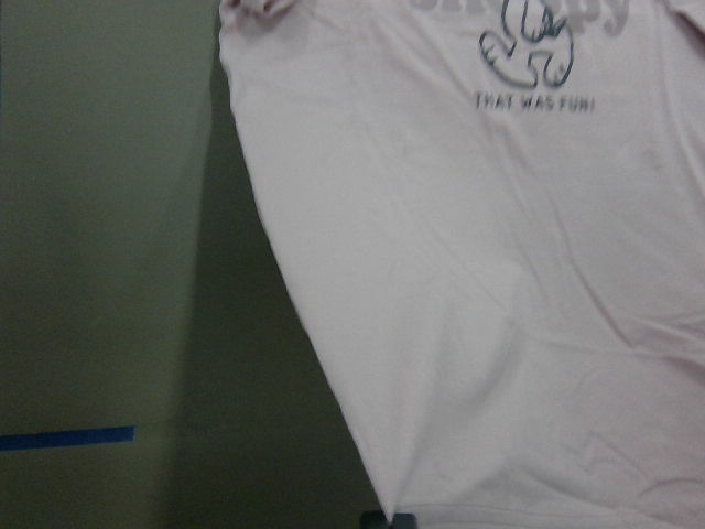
the spot at pixel [644, 51] z-depth	456 mm
distance camera to the spot at pixel [115, 51]	367 mm
excess range of the spot at pixel [503, 196] relative to the spot at pixel [25, 498]	79 mm
the spot at pixel [214, 388] distance from lens	363 mm
the spot at pixel [657, 291] camera distance	424 mm
the spot at pixel [442, 205] distance from viewpoint	399 mm
